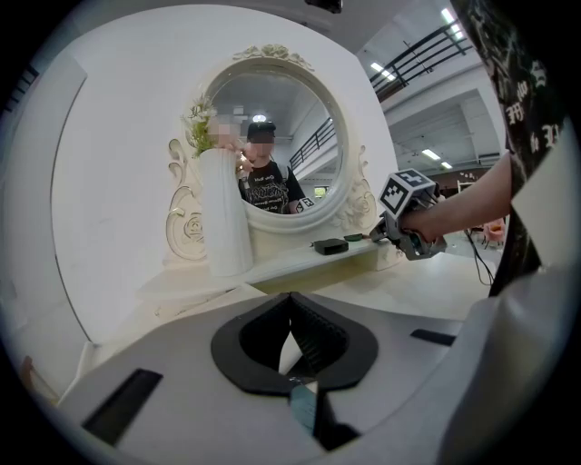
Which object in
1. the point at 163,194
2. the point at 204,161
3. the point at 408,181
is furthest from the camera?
the point at 163,194

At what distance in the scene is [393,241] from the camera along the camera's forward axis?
0.806 ft

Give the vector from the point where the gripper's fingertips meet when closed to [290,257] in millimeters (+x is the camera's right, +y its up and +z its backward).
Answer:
(-6, -13, -204)

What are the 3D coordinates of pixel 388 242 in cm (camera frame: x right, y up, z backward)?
(28.7, -3.8, -34.7)

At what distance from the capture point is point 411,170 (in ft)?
0.662

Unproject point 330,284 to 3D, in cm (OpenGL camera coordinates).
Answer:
(10.7, -14.4, -33.0)

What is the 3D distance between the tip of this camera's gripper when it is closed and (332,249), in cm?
20.1

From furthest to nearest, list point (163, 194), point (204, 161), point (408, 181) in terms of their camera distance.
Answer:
1. point (163, 194)
2. point (204, 161)
3. point (408, 181)

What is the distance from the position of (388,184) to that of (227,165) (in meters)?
0.304

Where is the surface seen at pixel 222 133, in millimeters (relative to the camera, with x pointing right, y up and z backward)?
(-121, 176, -206)

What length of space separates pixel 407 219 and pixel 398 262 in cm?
24.3

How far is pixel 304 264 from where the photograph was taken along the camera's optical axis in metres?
0.271

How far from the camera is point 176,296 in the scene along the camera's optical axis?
17.1 centimetres

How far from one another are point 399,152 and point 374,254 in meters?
4.881

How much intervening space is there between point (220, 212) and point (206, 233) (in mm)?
49

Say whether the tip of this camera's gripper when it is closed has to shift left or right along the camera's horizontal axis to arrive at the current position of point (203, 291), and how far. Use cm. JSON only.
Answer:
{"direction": "left", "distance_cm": 14.7}

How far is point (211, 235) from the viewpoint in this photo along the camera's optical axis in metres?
0.228

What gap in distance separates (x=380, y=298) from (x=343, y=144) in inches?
18.76

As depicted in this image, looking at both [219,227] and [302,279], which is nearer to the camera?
[219,227]

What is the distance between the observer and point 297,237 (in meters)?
0.376

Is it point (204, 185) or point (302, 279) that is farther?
point (302, 279)

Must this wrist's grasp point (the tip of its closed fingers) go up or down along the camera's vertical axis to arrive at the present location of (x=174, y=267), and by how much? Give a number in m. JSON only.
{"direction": "down", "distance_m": 0.041}

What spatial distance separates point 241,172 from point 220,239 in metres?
0.229

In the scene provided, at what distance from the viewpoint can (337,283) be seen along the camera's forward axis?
329 mm

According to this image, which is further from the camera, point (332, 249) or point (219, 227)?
point (332, 249)

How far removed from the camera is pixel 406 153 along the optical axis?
319.9cm

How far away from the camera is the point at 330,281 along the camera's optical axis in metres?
0.344
